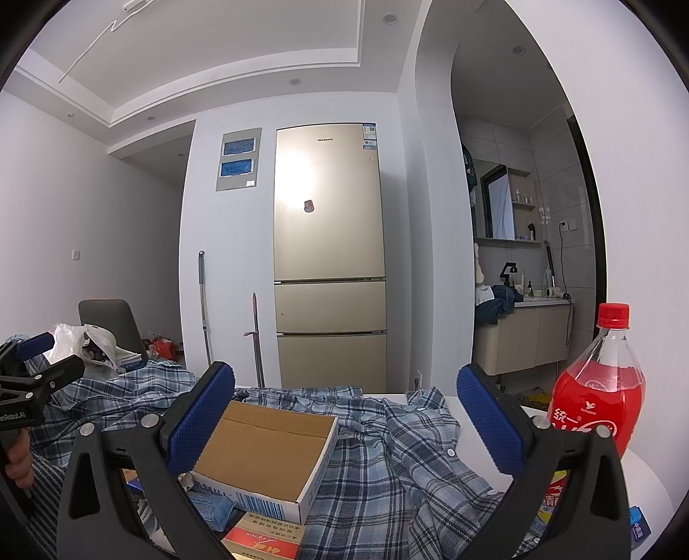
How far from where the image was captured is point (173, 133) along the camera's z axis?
1.84 m

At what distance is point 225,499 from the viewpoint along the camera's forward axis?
179 millimetres

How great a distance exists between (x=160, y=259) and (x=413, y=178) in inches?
123.67

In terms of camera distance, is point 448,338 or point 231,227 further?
point 231,227

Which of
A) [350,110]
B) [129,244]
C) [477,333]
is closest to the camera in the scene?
[477,333]

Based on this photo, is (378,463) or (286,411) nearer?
(378,463)

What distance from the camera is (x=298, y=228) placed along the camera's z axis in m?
1.21

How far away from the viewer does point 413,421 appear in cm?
31.9

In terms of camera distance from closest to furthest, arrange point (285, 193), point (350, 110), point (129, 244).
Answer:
point (285, 193), point (350, 110), point (129, 244)

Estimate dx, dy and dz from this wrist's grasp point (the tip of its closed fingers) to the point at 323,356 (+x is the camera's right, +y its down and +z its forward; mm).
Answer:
(-96, 290, 1092)

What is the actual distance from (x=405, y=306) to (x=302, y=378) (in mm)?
860

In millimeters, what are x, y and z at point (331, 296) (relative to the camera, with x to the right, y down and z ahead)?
(-56, 41, 1215)

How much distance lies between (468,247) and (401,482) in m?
1.27

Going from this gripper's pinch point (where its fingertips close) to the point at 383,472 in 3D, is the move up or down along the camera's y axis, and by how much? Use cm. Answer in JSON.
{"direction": "down", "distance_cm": 18.4}

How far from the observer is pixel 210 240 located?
1.72m

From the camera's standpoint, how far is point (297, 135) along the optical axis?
46.91 inches

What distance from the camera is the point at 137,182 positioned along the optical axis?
2298 millimetres

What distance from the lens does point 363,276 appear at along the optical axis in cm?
120.9

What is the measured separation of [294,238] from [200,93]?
5.314ft

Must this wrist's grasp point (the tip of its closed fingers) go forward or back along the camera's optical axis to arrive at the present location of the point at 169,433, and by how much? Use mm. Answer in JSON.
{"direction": "back", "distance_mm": 72}

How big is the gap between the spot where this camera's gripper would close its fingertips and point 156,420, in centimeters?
9.2

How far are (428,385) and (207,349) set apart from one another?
1.53 meters

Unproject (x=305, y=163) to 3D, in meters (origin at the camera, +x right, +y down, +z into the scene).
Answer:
(-0.190, -0.612, 1.196)

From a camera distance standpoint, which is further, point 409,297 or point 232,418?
point 409,297

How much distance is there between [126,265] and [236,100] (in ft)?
6.93

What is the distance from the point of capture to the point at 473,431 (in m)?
0.33

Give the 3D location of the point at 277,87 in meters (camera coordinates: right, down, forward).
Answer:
(-0.514, -1.556, 1.576)
